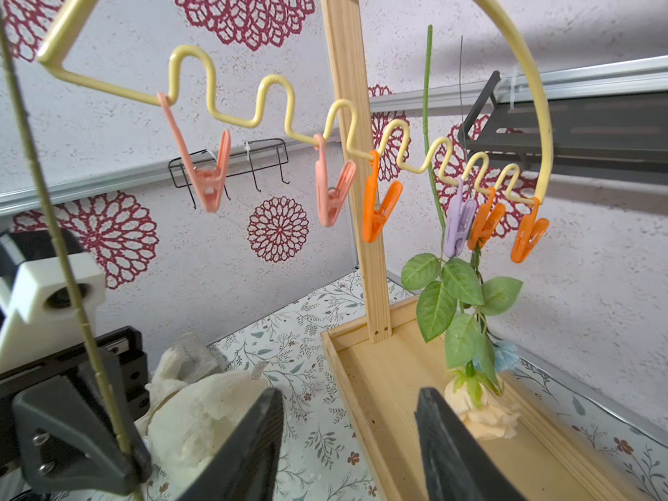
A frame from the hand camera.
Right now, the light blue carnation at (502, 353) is 275 millimetres from the gripper tips.
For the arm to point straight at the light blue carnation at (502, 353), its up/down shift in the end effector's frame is 147 millimetres down.
